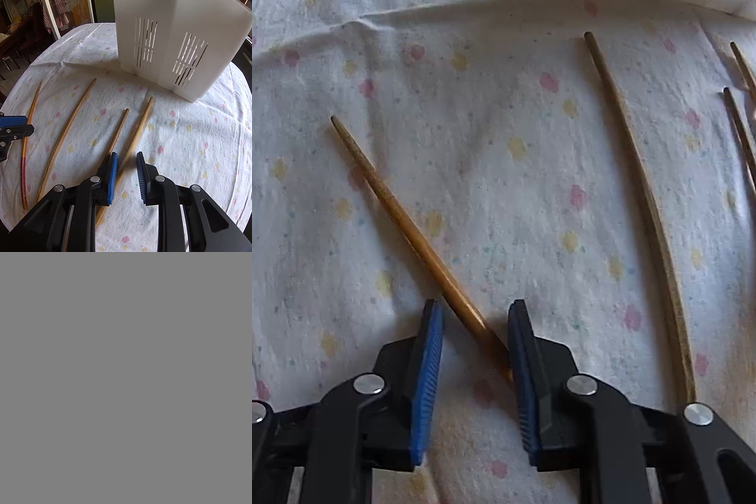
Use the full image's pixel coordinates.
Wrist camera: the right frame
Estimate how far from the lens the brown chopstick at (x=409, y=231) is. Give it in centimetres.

13.2 centimetres from the camera.

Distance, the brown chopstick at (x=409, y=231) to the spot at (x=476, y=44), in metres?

Roughly 0.087 metres.

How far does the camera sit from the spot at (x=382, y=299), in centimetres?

Close to 12.9 centimetres.

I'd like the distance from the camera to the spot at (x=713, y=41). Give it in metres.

Maybe 0.162 metres.

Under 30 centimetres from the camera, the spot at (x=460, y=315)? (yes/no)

Yes

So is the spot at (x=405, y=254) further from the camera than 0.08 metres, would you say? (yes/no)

Yes

